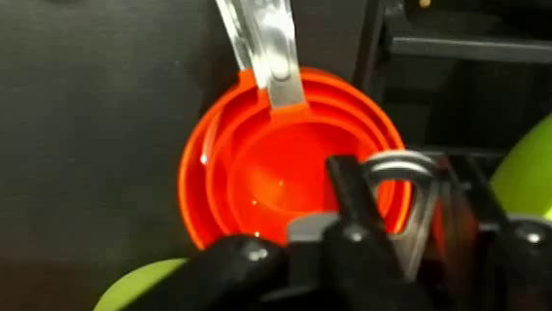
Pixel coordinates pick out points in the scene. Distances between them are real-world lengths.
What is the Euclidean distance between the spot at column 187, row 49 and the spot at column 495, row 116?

7.8 inches

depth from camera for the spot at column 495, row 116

16.2 inches

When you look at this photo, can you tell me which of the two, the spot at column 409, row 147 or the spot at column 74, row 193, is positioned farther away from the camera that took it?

The spot at column 409, row 147

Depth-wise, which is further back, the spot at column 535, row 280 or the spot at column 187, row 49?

The spot at column 187, row 49

